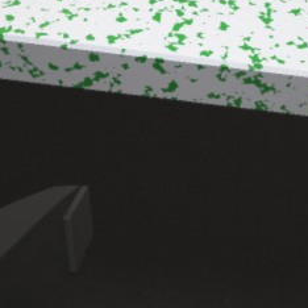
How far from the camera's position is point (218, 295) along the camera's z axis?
1.049 meters

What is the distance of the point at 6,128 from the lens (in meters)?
1.346

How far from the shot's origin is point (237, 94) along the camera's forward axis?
0.208m

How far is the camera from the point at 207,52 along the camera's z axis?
7.82 inches

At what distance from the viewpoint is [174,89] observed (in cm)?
21.2

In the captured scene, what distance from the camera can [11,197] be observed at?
120.5 centimetres

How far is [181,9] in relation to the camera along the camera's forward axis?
219 millimetres

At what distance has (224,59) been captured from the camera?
195 millimetres

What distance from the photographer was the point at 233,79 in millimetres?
201
